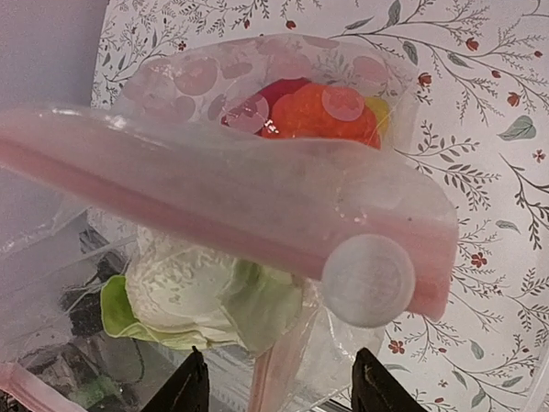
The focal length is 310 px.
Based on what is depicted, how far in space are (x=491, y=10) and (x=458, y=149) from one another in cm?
12.6

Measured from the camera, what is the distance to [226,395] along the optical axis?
45.1 centimetres

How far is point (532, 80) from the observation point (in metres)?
0.176

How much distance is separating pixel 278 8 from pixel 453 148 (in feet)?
0.724

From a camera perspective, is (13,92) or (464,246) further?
(13,92)

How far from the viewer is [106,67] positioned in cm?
47.4

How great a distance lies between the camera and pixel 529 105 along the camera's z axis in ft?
0.598

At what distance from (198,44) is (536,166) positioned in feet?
1.262

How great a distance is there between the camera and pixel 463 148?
221mm

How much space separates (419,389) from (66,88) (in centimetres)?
75.0

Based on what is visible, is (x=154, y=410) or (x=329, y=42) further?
(x=329, y=42)

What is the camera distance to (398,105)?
0.241 metres

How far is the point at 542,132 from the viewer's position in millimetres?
180

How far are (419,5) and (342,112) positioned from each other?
5.96 inches

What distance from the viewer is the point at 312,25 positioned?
0.882 ft

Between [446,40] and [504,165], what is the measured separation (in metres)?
0.113

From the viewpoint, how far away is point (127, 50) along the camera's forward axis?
43.3cm

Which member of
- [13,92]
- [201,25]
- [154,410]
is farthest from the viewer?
[13,92]

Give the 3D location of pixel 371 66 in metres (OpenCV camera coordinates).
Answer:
(0.084, -0.121, 0.244)

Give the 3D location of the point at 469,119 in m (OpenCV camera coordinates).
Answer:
(0.158, -0.070, 0.213)

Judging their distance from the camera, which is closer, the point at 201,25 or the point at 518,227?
the point at 518,227

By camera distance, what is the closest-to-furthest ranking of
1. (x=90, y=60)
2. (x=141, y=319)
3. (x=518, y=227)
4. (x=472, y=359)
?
(x=141, y=319) < (x=518, y=227) < (x=472, y=359) < (x=90, y=60)

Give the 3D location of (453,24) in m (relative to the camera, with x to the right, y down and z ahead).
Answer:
(0.149, -0.151, 0.201)
